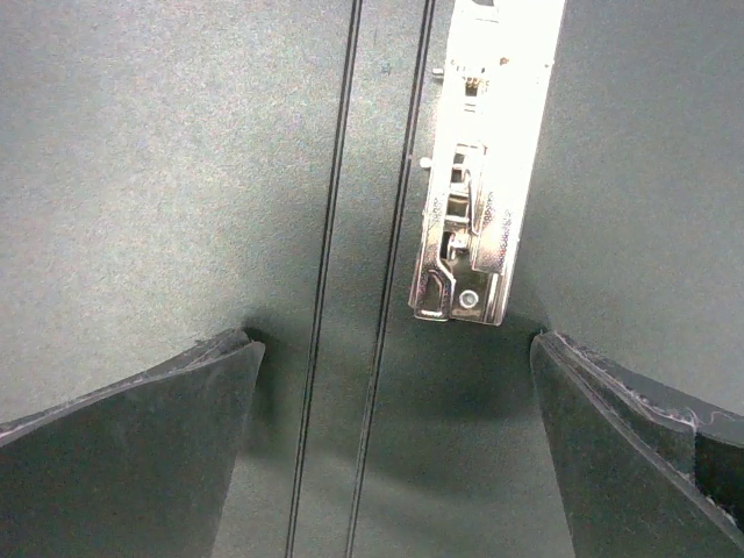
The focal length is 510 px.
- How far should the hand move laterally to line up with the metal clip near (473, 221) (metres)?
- Right 0.024 metres
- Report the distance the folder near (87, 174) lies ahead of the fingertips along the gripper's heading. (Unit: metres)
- 0.038 metres
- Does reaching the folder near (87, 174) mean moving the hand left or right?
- Left
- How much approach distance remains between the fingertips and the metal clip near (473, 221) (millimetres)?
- 23 millimetres
